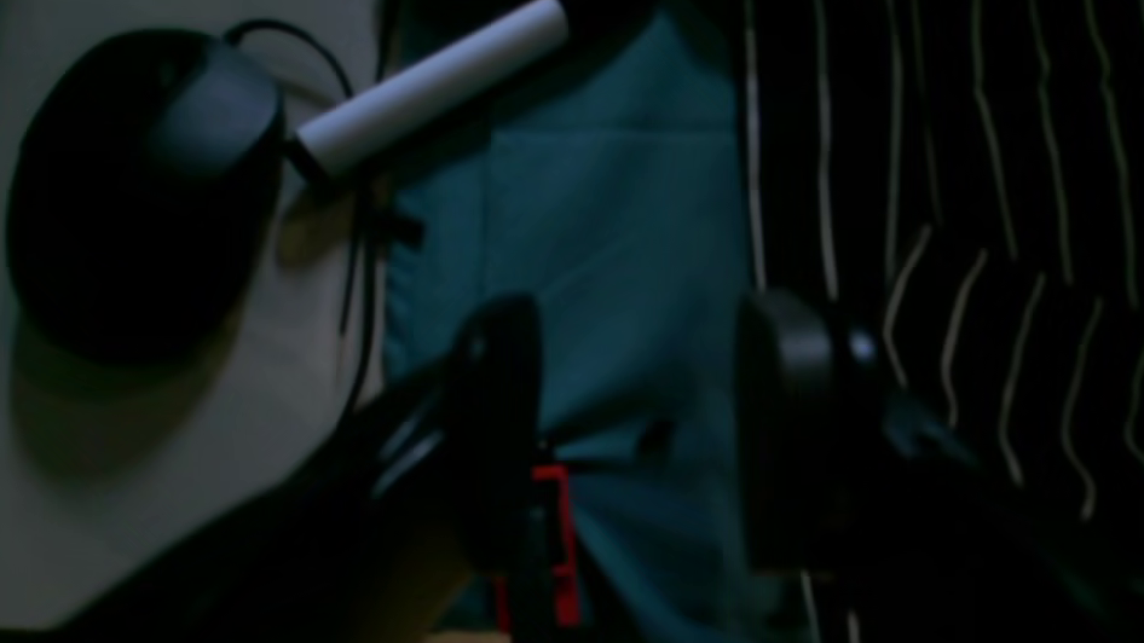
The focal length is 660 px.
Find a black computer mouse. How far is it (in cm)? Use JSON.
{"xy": [145, 187], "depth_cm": 19.9}
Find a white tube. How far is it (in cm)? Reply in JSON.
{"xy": [435, 79], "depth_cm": 21.7}
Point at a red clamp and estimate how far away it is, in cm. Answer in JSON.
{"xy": [552, 543], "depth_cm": 22.0}
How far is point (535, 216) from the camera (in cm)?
23.5
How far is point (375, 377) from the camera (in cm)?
22.8
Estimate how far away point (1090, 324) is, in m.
0.256
